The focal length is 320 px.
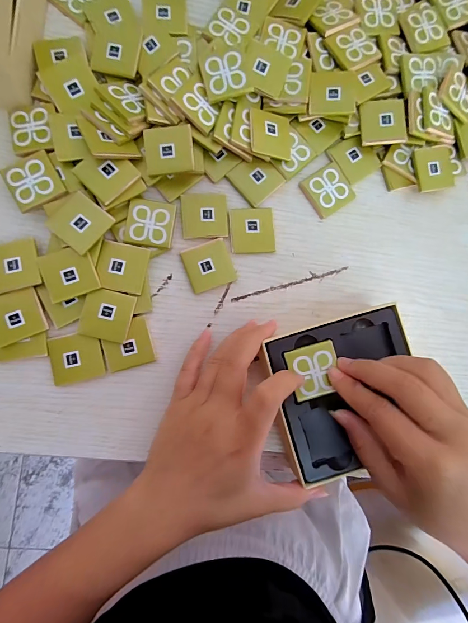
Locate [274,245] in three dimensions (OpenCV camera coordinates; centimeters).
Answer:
(3.3, -5.4, 25.8)

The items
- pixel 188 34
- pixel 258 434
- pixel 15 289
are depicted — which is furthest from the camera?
pixel 188 34

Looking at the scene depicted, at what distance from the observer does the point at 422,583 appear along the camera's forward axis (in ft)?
1.575

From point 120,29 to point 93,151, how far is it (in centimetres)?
11.3

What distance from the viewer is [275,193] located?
264 mm

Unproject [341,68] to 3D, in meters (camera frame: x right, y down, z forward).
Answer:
(0.089, -0.200, 0.260)

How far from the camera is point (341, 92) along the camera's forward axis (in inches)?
10.02

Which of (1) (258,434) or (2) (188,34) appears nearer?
(1) (258,434)

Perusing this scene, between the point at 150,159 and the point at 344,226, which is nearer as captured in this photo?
the point at 150,159

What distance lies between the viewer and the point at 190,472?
19.9 cm

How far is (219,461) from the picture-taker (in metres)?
0.197

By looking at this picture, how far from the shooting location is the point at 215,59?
0.789ft

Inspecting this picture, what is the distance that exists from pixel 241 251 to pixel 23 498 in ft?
3.342

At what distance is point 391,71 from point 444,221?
13.4 cm

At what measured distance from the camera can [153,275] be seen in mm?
250

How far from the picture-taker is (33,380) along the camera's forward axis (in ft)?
0.764

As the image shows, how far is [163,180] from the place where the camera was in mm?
254

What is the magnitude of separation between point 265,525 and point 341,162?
0.369 meters

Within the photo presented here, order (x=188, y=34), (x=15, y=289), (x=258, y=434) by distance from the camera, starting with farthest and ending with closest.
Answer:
(x=188, y=34)
(x=15, y=289)
(x=258, y=434)

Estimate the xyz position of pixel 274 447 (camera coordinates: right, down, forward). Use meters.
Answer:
(0.032, 0.107, 0.249)

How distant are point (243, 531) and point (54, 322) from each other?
11.20 inches

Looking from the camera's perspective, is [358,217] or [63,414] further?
[358,217]

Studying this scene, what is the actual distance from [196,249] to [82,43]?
0.604ft
